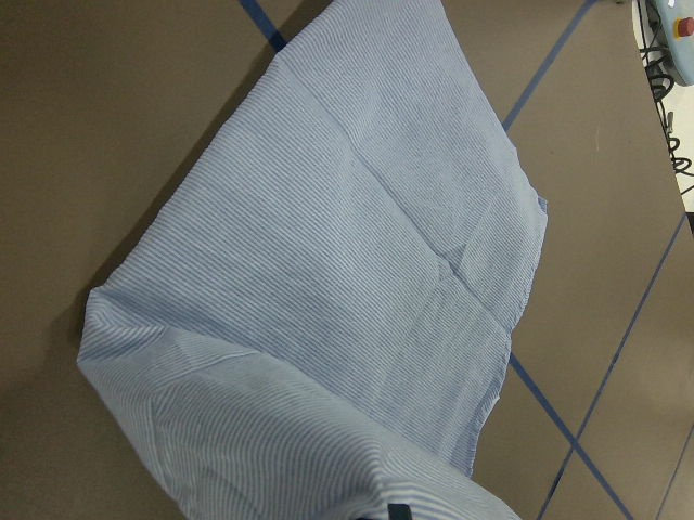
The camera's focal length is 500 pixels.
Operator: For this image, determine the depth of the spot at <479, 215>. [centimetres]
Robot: 45.7 cm
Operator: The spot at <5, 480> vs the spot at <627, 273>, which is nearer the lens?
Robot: the spot at <5, 480>
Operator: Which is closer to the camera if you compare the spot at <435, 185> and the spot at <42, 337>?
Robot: the spot at <42, 337>
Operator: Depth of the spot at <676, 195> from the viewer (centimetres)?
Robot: 74.0 cm
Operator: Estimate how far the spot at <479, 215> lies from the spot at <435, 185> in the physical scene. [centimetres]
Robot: 6.6 cm
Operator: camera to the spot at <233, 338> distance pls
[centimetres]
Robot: 31.5 cm
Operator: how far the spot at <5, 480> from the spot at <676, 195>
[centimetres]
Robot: 84.5 cm
